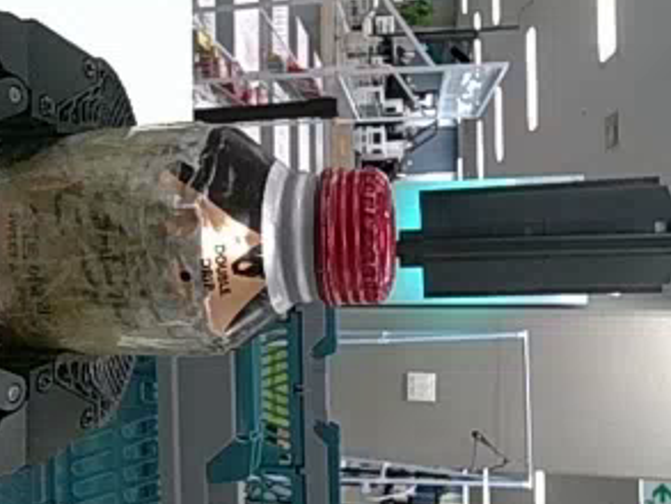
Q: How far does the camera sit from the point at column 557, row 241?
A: approx. 1.43m
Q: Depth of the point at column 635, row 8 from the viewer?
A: approx. 3.69m
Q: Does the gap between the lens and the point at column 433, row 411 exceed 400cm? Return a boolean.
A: false
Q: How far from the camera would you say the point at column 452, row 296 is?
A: approx. 1.62m
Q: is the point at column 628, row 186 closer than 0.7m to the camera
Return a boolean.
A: false
